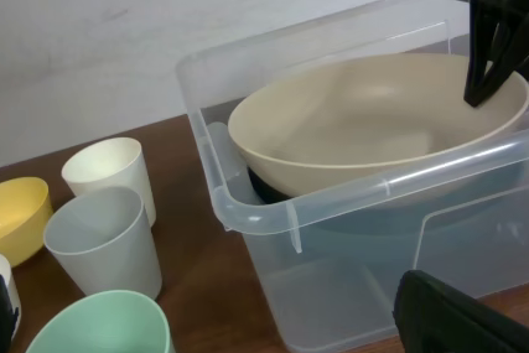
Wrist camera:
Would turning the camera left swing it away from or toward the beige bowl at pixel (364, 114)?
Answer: away from
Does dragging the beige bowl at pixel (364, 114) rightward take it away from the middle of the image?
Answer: yes
